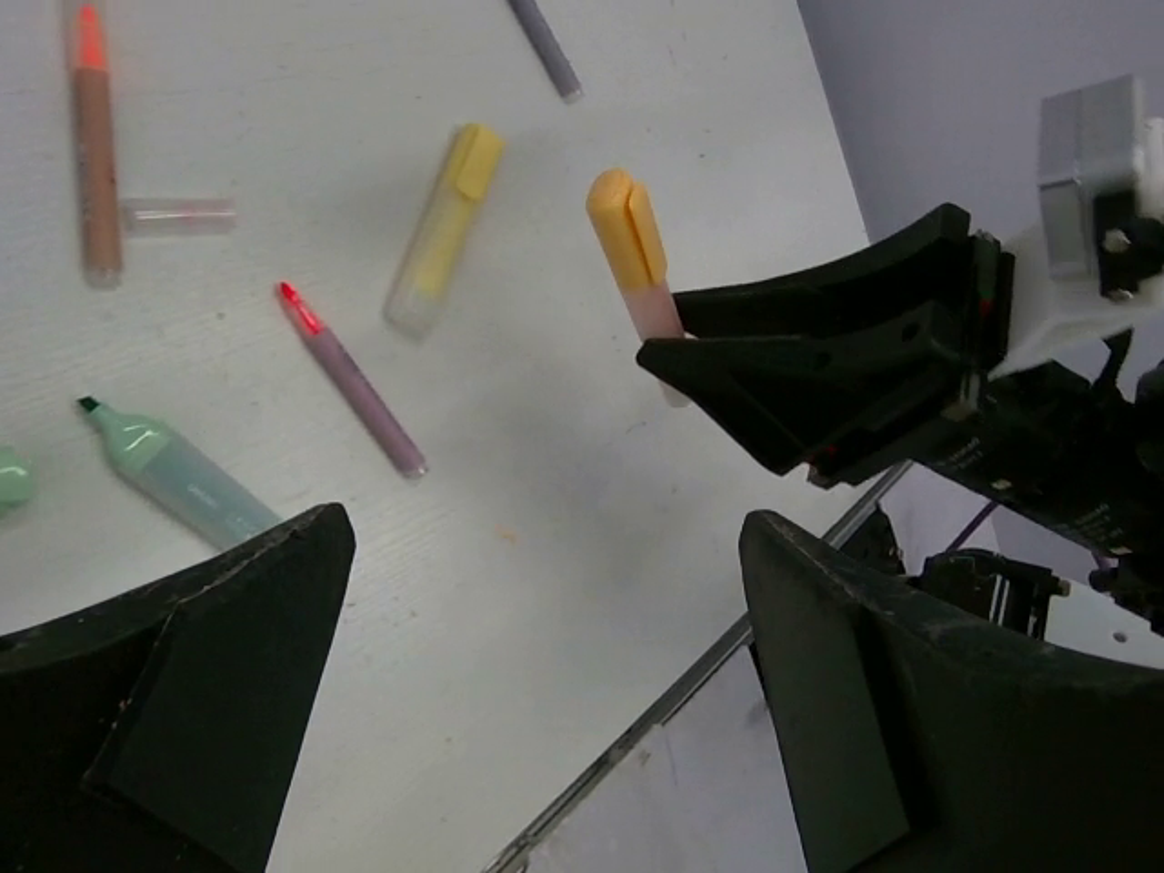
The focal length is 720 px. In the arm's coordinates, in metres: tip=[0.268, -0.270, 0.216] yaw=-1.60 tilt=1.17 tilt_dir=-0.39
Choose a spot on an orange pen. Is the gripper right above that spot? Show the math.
Orange pen: at (91, 64)
Where the gripper would land: (257, 538)
Error right in the image ≈ -0.077 m
Error up in the image ≈ 0.176 m
Image right, in the arm's axes = (cos(yaw), sin(yaw)) = (cos(-1.60), sin(-1.60)) = (-0.029, -1.000)
Image up, in the arm's axes = (-sin(yaw), cos(yaw)) = (1.000, -0.029)
Move = error right × image right + error up × image up = -0.077 × (-0.029, -1.000) + 0.176 × (1.000, -0.029) = (0.178, 0.072) m
Goal = tip + move = (0.268, -0.270) + (0.178, 0.072) = (0.446, -0.198) m
Length of the move = √(0.178² + 0.072²) = 0.192 m
Lined up (within 0.02 m)? 0.192 ≥ 0.02, so no
